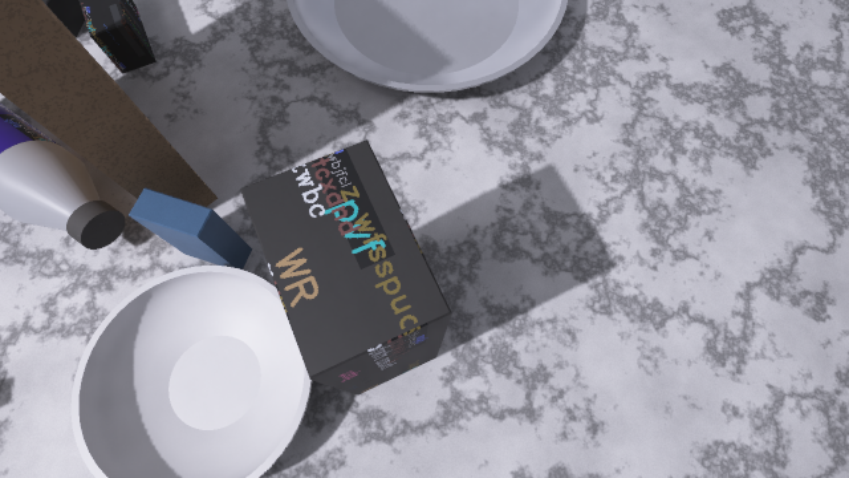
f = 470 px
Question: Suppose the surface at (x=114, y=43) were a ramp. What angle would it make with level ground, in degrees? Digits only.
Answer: 90

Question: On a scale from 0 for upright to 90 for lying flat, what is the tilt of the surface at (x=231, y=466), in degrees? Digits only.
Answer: 54

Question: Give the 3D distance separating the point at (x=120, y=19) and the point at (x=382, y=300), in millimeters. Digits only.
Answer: 332

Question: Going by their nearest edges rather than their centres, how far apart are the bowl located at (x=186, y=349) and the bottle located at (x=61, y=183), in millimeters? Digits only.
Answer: 50

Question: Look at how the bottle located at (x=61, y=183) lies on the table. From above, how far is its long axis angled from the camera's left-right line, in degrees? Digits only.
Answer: 34

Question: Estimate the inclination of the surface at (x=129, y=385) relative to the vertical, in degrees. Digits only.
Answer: 60

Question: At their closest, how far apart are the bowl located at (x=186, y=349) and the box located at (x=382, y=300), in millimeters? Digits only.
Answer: 12

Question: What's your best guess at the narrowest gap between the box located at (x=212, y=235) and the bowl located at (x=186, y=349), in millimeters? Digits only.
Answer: 5

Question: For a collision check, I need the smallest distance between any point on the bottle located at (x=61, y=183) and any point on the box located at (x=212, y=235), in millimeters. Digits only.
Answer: 37

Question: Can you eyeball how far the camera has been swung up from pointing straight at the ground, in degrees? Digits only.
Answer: 20

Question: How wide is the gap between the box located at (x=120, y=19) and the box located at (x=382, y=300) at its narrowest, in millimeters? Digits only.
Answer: 235

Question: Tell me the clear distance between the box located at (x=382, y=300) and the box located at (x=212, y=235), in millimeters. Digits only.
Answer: 50

